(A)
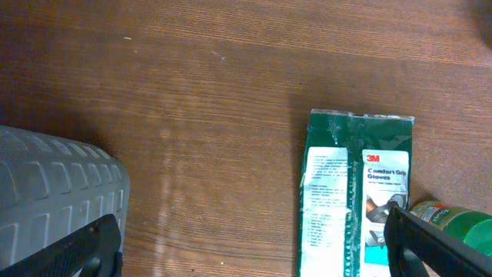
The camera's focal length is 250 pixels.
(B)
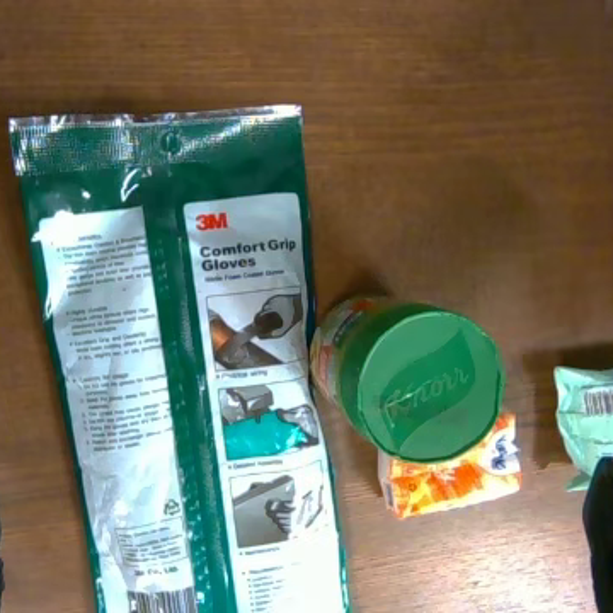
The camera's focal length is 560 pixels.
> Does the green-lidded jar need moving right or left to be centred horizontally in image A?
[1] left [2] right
[1] left
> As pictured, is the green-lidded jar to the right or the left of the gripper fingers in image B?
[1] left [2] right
[2] right
